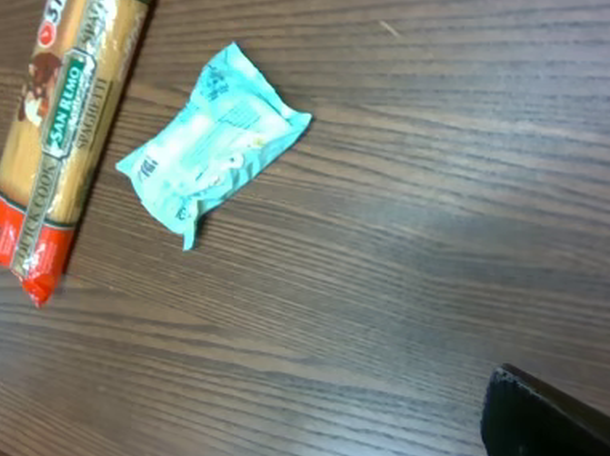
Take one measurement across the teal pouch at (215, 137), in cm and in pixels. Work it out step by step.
Actual size ≈ 12.1 cm
Edge pixels: (148, 208), (268, 84)
Size in pixels = sqrt((268 - 148)^2 + (208 - 84)^2) = 173 px
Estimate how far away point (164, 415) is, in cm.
39.4
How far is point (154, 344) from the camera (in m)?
0.40
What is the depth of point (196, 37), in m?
0.37
